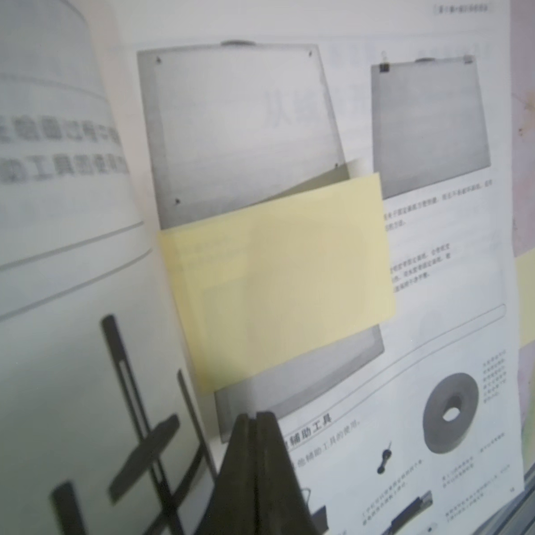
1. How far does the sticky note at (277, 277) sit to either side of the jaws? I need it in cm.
0.8 cm to the right.
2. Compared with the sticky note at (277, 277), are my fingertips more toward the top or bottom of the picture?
Bottom.
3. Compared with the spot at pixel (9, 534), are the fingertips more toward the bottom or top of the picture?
Top.
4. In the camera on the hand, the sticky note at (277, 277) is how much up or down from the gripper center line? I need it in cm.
3.4 cm up.
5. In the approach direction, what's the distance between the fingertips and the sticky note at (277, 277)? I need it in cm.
3.3 cm.
